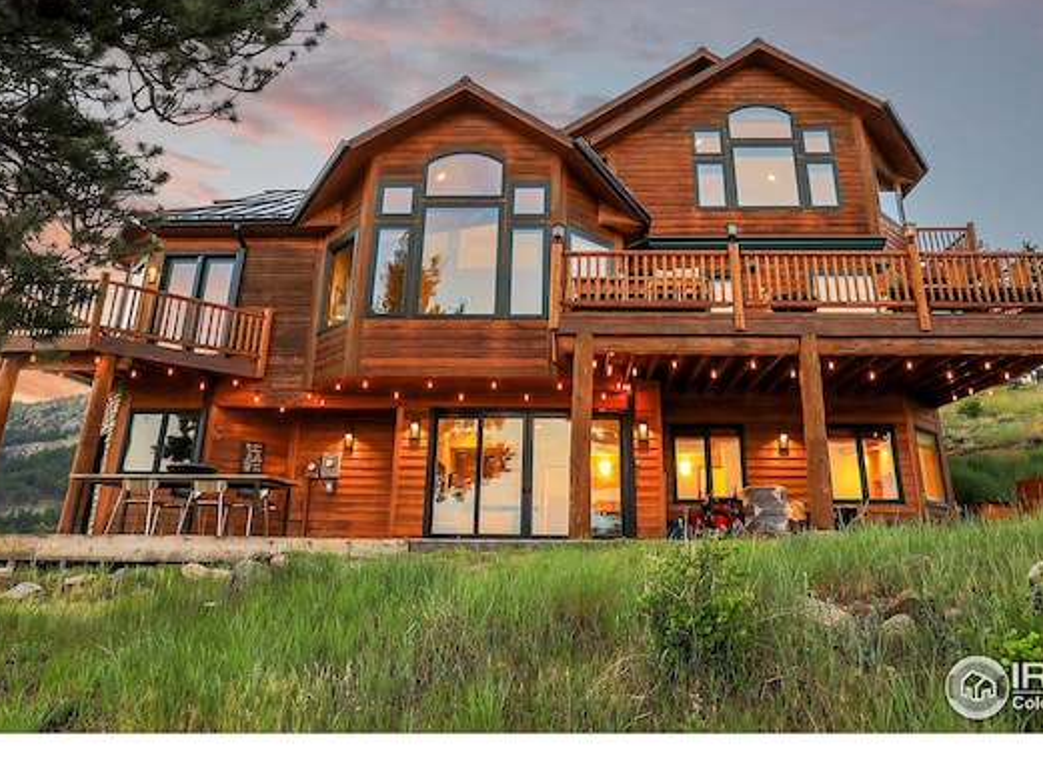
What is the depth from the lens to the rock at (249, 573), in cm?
554.1
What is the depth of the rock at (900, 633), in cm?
330.9
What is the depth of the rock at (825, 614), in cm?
350.9
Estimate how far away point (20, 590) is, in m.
5.69
